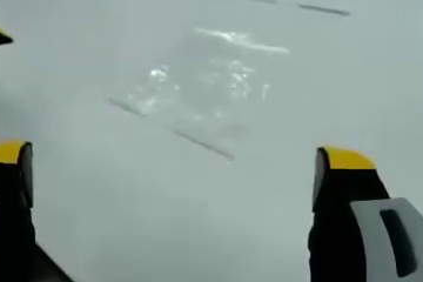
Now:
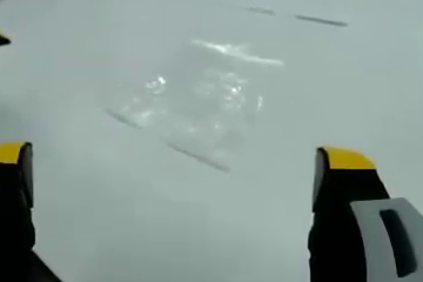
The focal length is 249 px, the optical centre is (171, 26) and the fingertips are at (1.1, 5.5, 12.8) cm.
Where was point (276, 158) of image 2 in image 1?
[281, 145]
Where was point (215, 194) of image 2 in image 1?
[220, 183]
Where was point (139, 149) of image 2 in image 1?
[143, 138]
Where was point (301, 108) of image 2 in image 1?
[305, 96]
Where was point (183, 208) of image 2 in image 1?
[188, 198]
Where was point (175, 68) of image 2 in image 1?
[179, 57]
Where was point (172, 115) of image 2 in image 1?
[176, 104]
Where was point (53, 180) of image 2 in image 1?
[56, 174]
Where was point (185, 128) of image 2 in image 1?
[190, 116]
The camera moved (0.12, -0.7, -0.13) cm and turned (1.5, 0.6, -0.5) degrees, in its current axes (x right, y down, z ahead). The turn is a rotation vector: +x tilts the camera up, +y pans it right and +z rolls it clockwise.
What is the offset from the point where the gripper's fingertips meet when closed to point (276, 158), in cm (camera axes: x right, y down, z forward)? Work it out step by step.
Match in image 1: (281, 145)
Lens distortion: too large to triangulate
Depth ≈ 20.4 cm
Right of the camera ≈ 10.3 cm
Down from the camera ≈ 13.0 cm
From the fingertips = (right, down, depth) - fingertips = (10.3, 13.0, 20.4) - (1.1, 5.5, 12.8) = (9.2, 7.5, 7.6) cm
If I closed now, would that point be between the fingertips? no
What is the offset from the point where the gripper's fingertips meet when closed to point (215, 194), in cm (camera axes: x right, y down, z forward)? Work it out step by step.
Match in image 1: (220, 183)
Lens distortion: too large to triangulate
Depth ≈ 17.9 cm
Right of the camera ≈ 3.8 cm
Down from the camera ≈ 14.7 cm
From the fingertips = (right, down, depth) - fingertips = (3.8, 14.7, 17.9) - (1.1, 5.5, 12.8) = (2.7, 9.2, 5.1) cm
If I closed now, would that point be between the fingertips? no
